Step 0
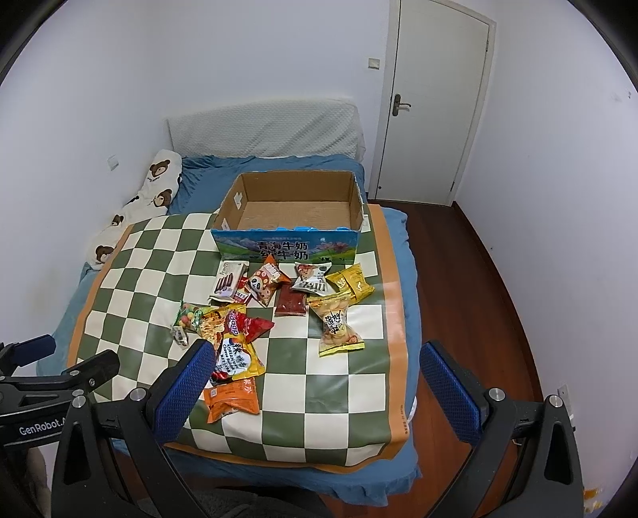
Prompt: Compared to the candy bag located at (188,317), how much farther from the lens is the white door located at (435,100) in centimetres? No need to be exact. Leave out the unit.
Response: 90

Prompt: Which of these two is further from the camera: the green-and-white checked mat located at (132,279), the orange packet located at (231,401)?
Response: green-and-white checked mat

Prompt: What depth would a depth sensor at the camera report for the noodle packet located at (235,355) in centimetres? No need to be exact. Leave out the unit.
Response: 41

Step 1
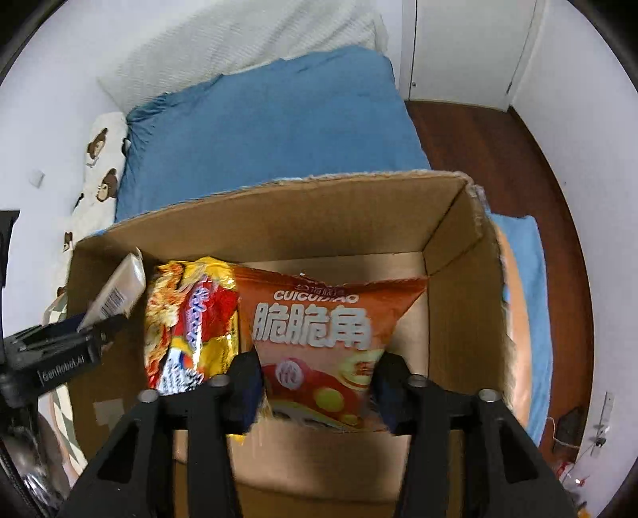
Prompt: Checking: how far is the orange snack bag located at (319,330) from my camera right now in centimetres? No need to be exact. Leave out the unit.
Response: 9

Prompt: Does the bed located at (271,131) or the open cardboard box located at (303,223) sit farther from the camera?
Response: bed

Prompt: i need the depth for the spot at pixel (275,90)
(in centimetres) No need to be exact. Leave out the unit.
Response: 75

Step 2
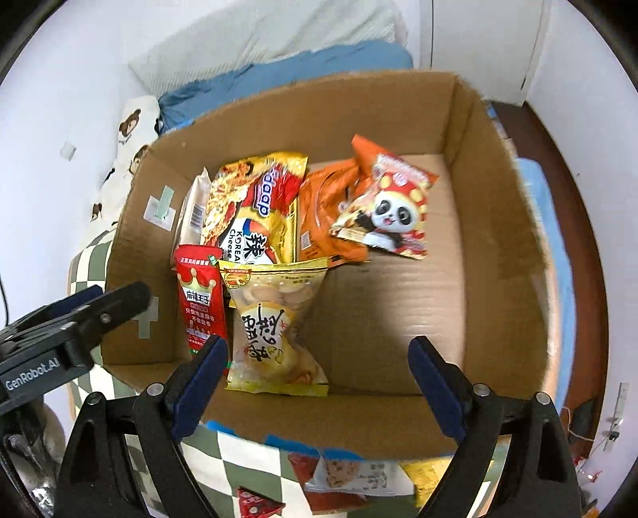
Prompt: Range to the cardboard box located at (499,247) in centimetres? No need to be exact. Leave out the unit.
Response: 12

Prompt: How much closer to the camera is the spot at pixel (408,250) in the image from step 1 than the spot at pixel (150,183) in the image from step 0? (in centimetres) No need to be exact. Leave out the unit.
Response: 104

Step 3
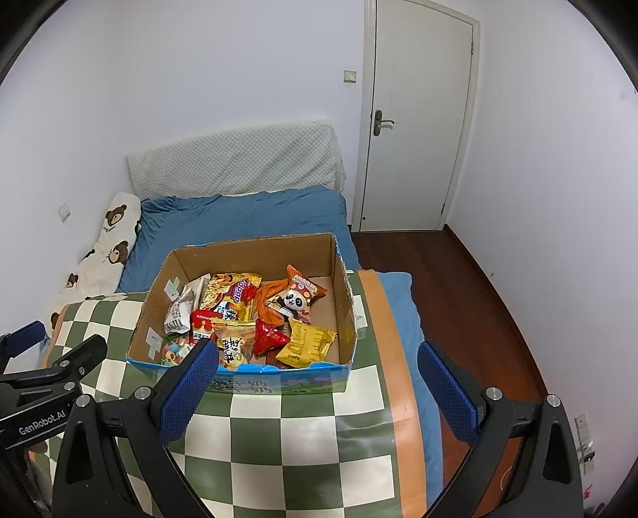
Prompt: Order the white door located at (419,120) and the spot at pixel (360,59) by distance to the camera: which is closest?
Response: spot at pixel (360,59)

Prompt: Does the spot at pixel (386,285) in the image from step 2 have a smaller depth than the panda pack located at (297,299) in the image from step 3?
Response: Yes.

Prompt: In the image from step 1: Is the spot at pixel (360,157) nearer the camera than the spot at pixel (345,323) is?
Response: No.

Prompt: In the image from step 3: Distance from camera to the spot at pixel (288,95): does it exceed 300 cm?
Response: No.

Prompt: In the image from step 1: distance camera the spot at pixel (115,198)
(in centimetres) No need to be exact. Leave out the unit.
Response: 73

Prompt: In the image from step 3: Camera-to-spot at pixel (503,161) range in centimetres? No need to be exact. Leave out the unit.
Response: 113

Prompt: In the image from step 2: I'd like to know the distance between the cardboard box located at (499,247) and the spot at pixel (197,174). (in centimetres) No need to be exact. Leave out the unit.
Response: 31

